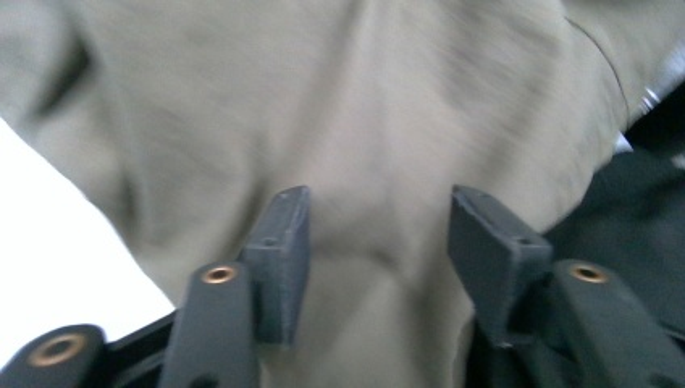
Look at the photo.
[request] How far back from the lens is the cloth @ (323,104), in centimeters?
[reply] 11.1
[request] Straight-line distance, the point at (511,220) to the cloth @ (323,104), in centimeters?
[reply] 6.4
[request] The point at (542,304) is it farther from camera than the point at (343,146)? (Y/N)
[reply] N.
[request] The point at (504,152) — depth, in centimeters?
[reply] 13.7
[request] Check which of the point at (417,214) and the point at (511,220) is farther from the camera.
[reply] point at (417,214)
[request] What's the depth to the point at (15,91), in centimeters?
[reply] 10.8
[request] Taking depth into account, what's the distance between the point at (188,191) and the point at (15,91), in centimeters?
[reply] 6.5
